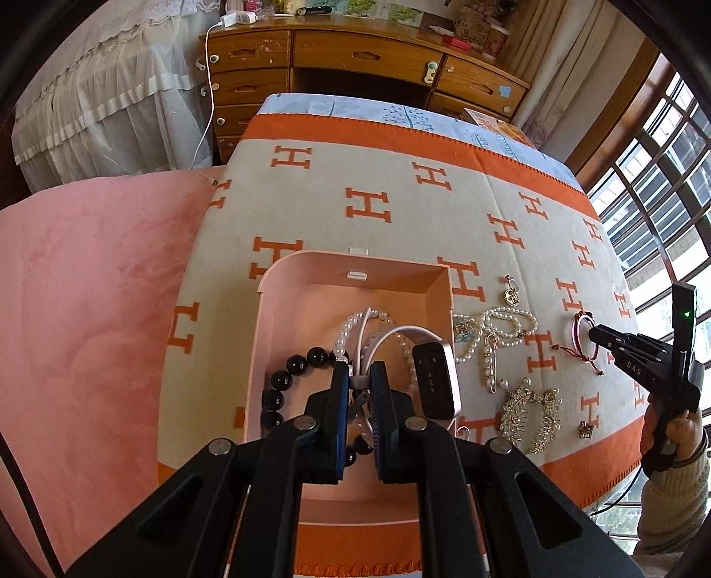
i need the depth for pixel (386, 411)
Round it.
8 cm

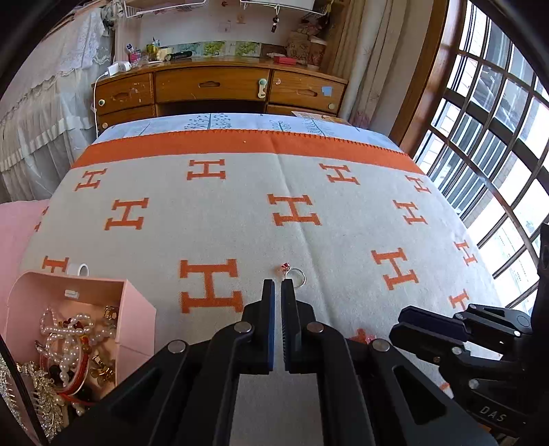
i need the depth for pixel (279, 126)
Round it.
35 cm

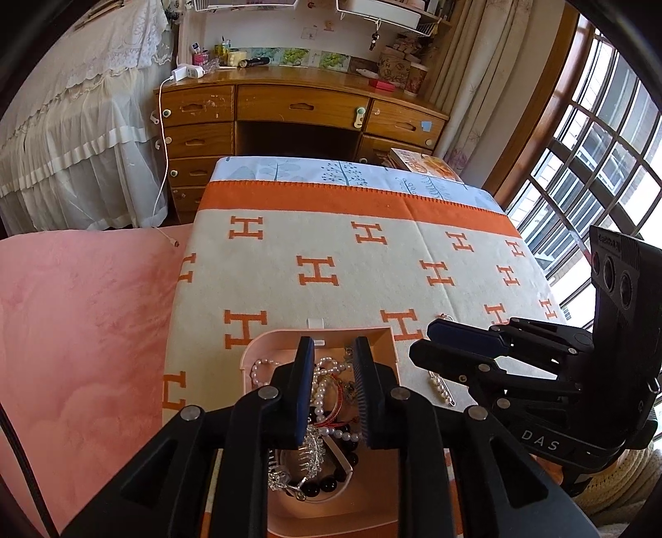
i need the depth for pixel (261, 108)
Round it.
75 cm

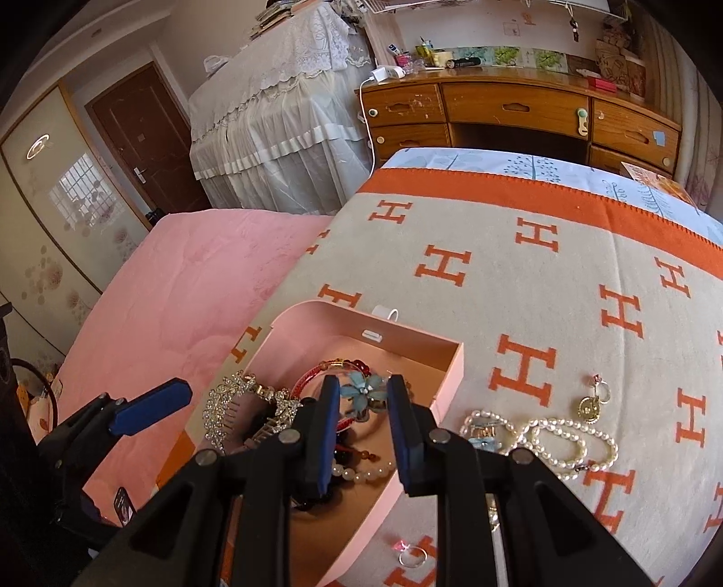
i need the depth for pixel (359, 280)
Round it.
27 cm

